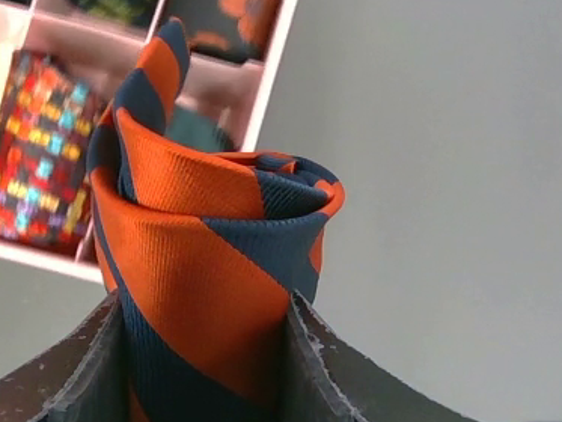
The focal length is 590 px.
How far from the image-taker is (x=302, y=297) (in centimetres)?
12.9

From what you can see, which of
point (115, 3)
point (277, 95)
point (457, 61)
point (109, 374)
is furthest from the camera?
point (457, 61)

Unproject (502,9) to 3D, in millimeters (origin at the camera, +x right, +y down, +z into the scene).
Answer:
(155, -142, 438)

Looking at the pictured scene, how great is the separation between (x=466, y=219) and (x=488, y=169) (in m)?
0.039

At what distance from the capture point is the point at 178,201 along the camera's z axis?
4.31 inches

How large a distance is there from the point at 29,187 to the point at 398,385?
0.763ft

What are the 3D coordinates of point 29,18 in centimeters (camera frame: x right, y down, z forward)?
(-12.5, -9.5, 28.4)

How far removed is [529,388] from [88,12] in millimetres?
374

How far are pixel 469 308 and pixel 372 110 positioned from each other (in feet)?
0.485

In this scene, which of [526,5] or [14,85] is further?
[526,5]

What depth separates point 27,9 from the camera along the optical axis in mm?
285

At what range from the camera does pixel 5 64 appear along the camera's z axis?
1.115 feet

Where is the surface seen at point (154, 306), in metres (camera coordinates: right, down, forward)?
(-0.024, 0.018, 0.111)

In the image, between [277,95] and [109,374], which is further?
[277,95]

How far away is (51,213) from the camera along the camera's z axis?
277mm

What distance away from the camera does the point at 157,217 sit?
10.8 centimetres

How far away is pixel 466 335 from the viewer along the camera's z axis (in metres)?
0.412

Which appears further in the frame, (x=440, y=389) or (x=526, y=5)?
(x=526, y=5)

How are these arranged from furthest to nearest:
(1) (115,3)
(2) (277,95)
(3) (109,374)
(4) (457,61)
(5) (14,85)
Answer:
(4) (457,61) → (2) (277,95) → (1) (115,3) → (5) (14,85) → (3) (109,374)

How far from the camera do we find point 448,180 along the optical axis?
16.40 inches

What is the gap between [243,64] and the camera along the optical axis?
30.3cm

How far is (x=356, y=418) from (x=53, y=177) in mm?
240

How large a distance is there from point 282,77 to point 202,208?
0.969 ft
